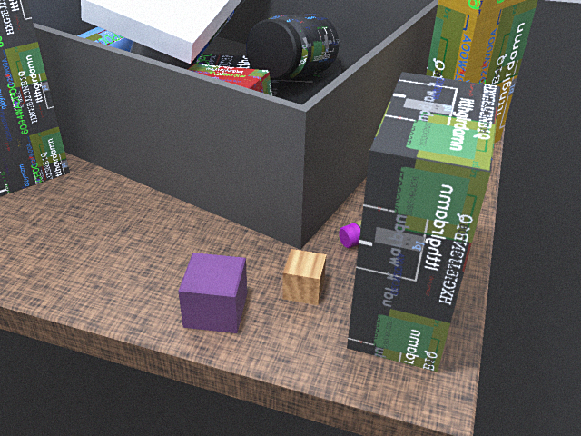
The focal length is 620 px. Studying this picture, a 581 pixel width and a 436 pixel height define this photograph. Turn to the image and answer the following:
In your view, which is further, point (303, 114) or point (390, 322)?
point (303, 114)

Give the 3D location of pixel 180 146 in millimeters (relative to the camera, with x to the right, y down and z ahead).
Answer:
(-87, -56, 487)

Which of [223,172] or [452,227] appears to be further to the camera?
[223,172]

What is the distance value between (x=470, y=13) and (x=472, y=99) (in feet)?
0.54

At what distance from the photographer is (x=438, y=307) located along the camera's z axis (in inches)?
14.00

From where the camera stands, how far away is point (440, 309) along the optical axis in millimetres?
356

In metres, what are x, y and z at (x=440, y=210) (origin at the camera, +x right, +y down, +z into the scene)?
(0.077, -0.004, 0.315)

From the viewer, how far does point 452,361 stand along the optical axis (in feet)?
1.30

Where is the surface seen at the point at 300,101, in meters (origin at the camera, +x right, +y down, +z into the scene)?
(0.009, -0.115, 0.611)

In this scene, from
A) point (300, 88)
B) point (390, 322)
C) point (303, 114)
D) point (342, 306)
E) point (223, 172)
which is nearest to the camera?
point (390, 322)

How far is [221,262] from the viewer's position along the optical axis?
41.0 cm

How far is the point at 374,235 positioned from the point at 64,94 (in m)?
0.33

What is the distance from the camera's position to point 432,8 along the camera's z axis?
0.56 m

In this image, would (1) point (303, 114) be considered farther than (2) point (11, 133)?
No

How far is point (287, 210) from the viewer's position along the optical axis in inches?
18.17

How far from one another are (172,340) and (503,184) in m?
1.37

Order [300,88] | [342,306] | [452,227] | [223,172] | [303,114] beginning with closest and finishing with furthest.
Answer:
1. [452,227]
2. [303,114]
3. [342,306]
4. [223,172]
5. [300,88]

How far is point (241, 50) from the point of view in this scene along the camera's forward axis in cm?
75.9

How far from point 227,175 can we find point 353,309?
158mm

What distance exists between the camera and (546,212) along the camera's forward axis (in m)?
1.52

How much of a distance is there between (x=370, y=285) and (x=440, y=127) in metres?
0.10

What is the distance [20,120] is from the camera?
0.50m

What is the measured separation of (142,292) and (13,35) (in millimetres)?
216
